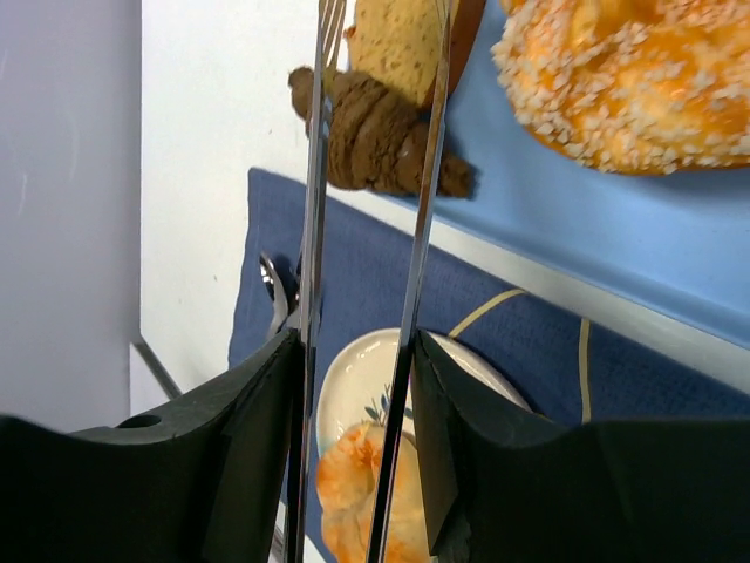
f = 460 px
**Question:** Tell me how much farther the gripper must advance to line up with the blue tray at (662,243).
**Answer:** approximately 5.1 cm

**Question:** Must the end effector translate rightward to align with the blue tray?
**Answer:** yes

